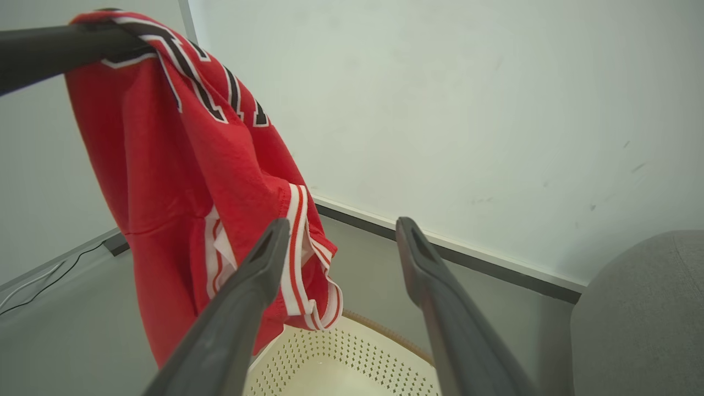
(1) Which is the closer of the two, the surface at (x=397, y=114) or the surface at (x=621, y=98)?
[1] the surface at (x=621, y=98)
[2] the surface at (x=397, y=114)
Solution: 1
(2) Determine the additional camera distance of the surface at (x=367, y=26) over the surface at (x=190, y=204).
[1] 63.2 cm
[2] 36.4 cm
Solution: 2
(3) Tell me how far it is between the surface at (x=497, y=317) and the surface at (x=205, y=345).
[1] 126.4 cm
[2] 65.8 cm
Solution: 2
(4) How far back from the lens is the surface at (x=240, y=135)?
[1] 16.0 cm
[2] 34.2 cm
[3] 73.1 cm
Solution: 1
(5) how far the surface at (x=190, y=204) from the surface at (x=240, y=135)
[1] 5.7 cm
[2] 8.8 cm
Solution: 1
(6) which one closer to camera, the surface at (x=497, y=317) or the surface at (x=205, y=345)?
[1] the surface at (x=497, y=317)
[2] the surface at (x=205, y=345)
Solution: 2
